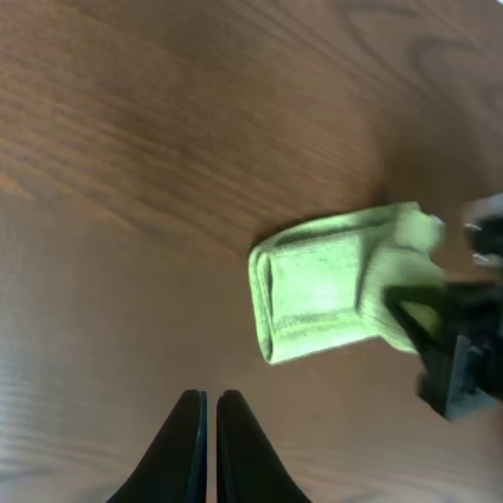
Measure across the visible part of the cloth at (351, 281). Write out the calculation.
Actual size ≈ 14.5 cm
Opposite edges: (252, 291), (441, 273)
Apparent size = √((441 - 252)² + (291 - 273)²) = 190 px
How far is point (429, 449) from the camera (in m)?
0.46
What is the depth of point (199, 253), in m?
0.36
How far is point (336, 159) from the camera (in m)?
0.41
